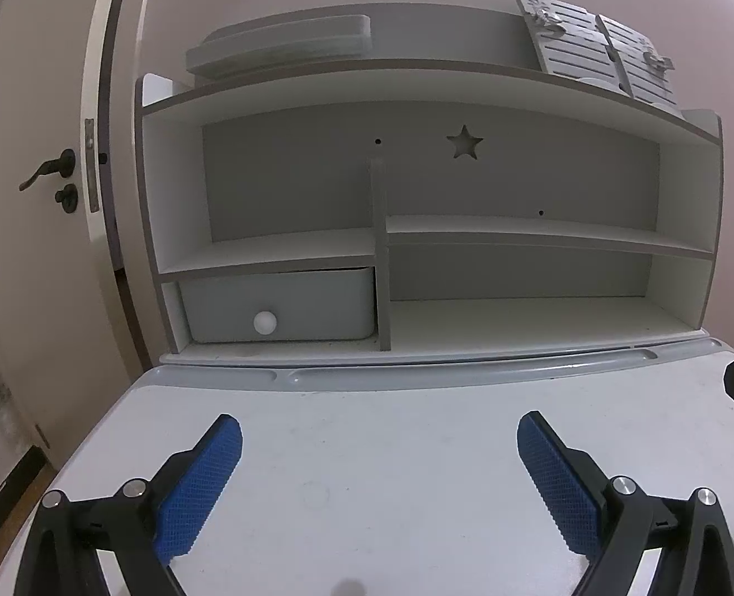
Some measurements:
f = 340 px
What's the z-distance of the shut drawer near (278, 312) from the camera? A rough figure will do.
About 0.38 metres.
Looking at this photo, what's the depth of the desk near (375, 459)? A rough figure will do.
About 0.23 metres.
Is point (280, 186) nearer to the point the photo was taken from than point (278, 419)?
Nope.
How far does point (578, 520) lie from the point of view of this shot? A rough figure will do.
About 0.06 metres.
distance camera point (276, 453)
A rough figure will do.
About 0.23 metres.
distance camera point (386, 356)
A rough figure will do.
About 0.35 metres.
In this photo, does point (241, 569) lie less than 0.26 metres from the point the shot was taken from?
Yep.
